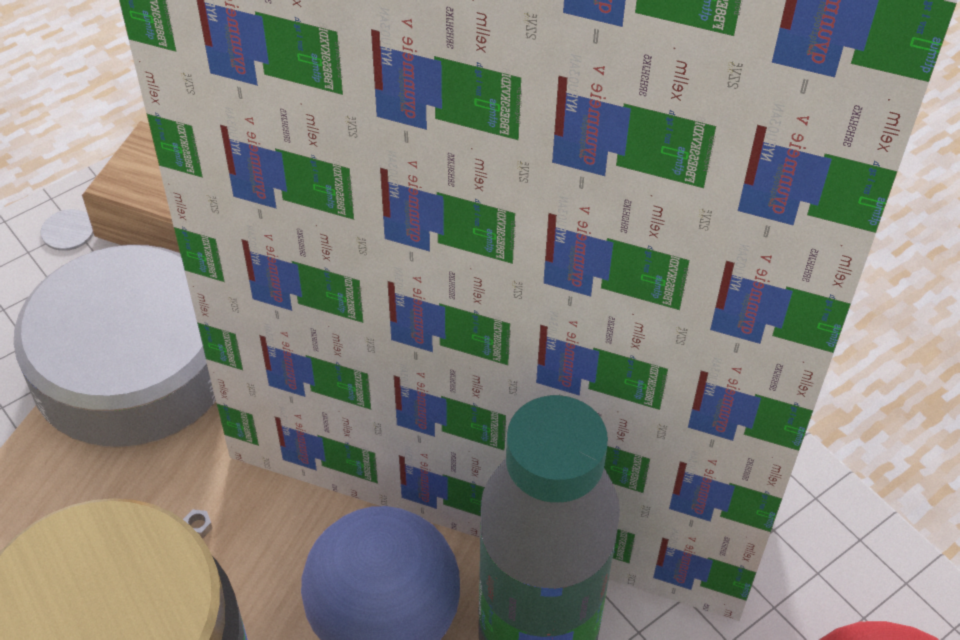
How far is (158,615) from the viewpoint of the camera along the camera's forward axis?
364 millimetres

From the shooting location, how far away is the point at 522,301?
0.420m

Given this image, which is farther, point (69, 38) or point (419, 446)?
point (69, 38)

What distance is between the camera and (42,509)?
548 millimetres

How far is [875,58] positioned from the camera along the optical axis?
0.310 meters

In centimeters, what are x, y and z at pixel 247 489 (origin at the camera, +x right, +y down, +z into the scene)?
(-9.3, 6.8, 55.5)

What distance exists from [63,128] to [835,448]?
0.908 metres

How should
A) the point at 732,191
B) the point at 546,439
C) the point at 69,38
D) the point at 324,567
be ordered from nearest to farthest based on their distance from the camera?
the point at 732,191 → the point at 546,439 → the point at 324,567 → the point at 69,38

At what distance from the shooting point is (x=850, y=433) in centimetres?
132.4

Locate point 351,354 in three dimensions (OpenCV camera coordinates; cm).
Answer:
(-4.4, 1.2, 47.4)

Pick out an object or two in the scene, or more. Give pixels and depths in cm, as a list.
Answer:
- ball (380, 578): 47.0 cm
- bottle (548, 526): 42.2 cm

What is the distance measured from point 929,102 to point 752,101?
137.0 cm

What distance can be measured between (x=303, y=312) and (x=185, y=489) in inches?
5.03

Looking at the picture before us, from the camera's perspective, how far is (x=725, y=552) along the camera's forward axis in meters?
0.487

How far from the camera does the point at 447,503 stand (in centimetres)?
52.9

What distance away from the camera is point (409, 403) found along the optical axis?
485 mm

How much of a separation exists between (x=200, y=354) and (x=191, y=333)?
0.011 m

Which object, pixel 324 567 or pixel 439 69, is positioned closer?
pixel 439 69
